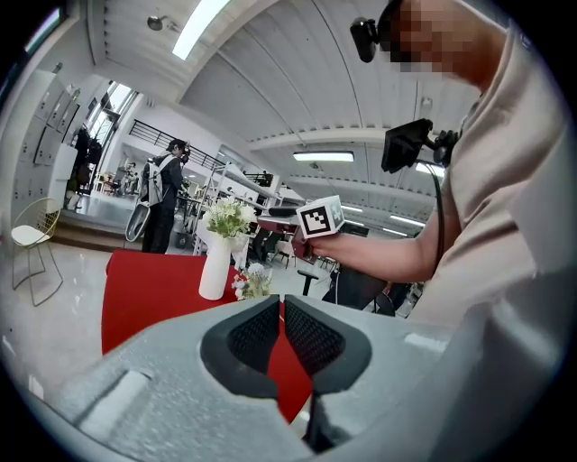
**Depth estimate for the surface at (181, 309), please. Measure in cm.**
31.8

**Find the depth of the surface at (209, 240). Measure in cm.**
181.9

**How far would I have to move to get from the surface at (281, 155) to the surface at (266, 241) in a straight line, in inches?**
90.1

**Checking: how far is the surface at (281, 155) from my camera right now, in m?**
3.381

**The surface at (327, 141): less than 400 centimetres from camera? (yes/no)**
yes

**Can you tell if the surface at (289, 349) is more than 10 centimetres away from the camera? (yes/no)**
yes

